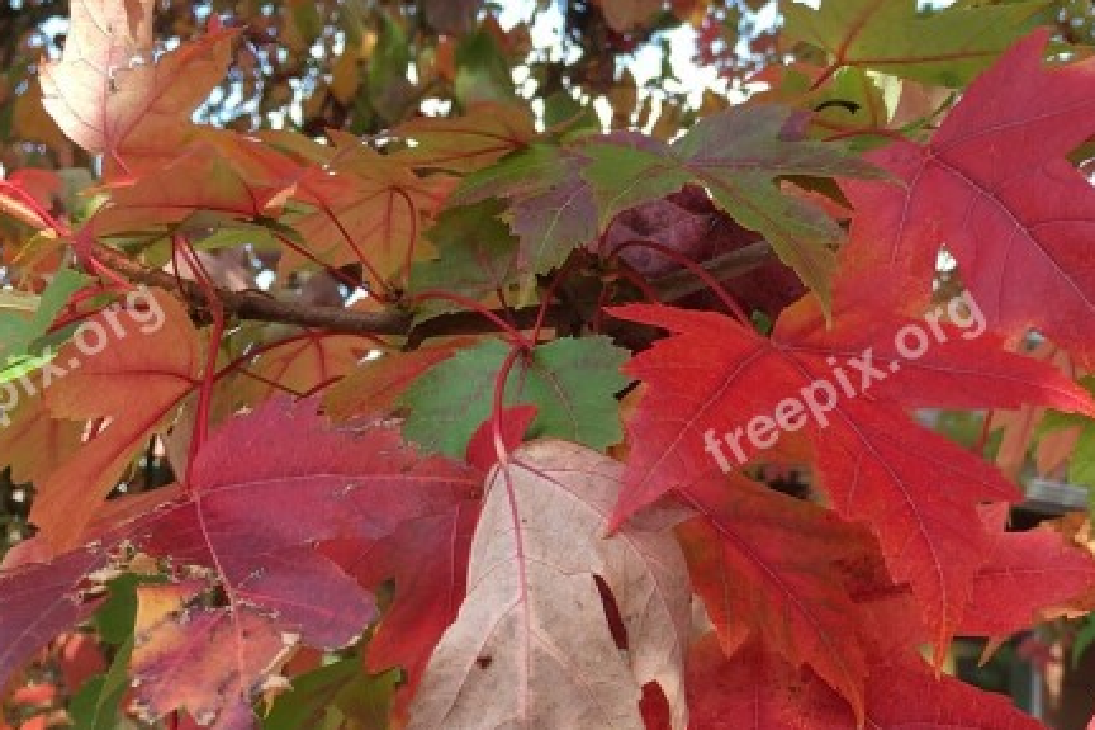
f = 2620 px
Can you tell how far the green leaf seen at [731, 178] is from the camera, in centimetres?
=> Looks like 65.9 cm.
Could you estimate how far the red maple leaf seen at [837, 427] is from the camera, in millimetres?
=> Estimated at 655 mm.
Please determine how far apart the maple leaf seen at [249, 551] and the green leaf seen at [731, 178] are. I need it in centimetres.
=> ~15.0 cm
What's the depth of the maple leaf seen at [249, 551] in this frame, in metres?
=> Approximately 0.616 m.
